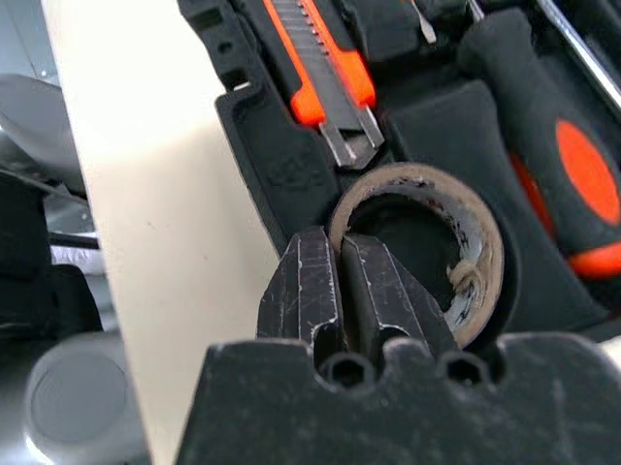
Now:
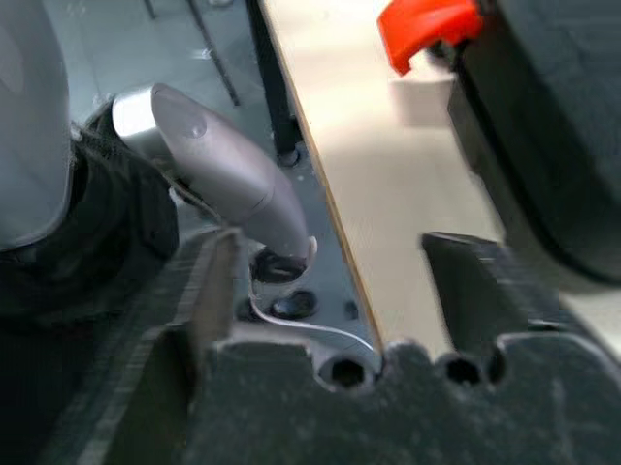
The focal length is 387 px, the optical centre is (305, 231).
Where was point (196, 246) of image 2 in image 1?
on the gripper
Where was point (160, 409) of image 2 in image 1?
on the gripper
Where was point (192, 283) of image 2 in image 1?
on the gripper
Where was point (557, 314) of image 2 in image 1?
on the gripper
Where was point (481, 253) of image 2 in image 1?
on the gripper
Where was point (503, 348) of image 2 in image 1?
on the gripper
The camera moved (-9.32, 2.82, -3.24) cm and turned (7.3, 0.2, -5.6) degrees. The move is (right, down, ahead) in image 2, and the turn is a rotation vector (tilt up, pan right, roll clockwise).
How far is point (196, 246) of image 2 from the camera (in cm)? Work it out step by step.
In image 1: it moves with the camera, so can't triangulate
Depth by eye ≈ 8.5 cm
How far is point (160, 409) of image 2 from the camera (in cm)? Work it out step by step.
In image 1: it moves with the camera, so can't triangulate
Depth by eye ≈ 6.5 cm
